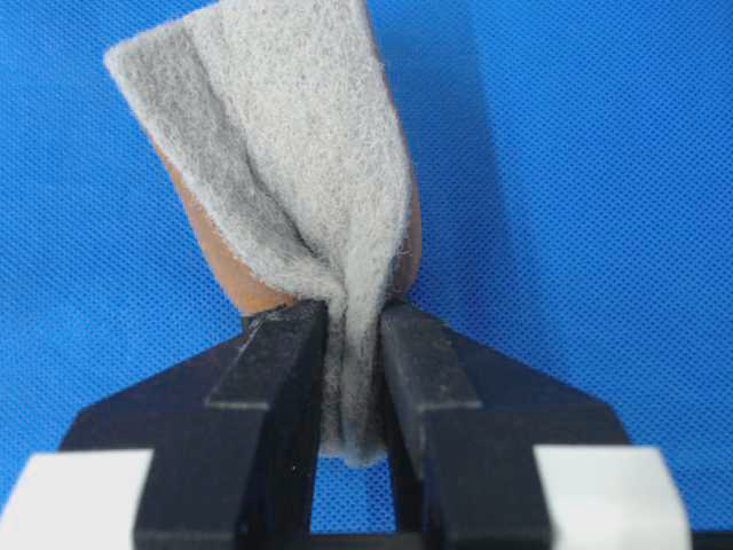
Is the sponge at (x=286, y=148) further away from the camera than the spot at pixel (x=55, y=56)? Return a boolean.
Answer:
false
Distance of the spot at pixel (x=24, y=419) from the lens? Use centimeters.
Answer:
Depth: 16.7 cm.
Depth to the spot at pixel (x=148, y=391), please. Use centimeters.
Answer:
Roughly 8.8 cm from the viewpoint.
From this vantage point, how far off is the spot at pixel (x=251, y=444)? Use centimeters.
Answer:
The spot at pixel (x=251, y=444) sits about 7.4 cm away.
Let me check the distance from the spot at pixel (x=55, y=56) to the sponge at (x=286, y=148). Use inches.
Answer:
Around 2.7 in.
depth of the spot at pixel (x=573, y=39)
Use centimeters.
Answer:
It's roughly 19.1 cm from the lens.
